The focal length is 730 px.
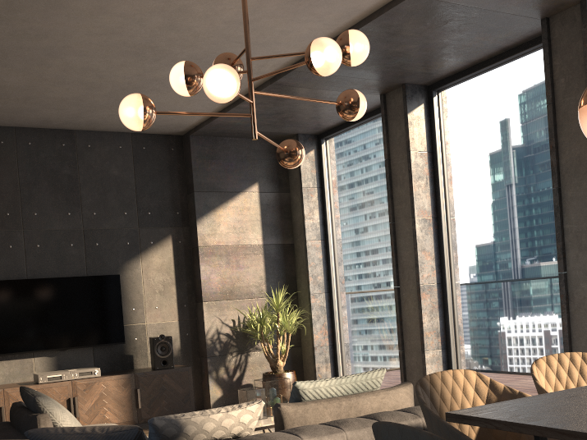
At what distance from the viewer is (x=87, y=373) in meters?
6.83

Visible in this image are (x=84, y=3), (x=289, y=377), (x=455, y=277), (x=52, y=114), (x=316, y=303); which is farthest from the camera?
(x=316, y=303)

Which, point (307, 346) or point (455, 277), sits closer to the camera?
point (455, 277)

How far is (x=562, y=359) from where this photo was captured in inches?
122

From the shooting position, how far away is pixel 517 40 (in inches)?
227

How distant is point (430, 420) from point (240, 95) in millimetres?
2128

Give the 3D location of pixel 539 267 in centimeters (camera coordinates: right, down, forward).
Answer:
(193, 37, 568)

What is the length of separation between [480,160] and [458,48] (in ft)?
3.20

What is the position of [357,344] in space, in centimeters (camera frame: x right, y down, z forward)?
(70, 136, 783)

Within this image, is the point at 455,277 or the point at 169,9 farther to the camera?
the point at 455,277

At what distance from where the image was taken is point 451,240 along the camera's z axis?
6.55m

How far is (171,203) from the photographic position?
800 centimetres

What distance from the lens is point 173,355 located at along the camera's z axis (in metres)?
7.26

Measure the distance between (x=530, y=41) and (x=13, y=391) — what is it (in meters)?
5.27

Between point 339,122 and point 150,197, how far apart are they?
218cm

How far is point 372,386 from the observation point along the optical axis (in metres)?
3.50

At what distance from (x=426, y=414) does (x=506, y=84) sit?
4107 millimetres

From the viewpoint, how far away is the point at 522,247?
583cm

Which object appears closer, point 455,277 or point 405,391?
point 405,391

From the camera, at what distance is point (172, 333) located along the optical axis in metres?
7.80

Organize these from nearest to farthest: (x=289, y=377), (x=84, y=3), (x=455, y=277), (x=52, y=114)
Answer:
(x=84, y=3)
(x=455, y=277)
(x=52, y=114)
(x=289, y=377)

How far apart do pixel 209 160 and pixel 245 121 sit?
28.7 inches

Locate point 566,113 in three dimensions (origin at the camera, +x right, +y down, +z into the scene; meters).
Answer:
(1.90, -0.73, 5.17)
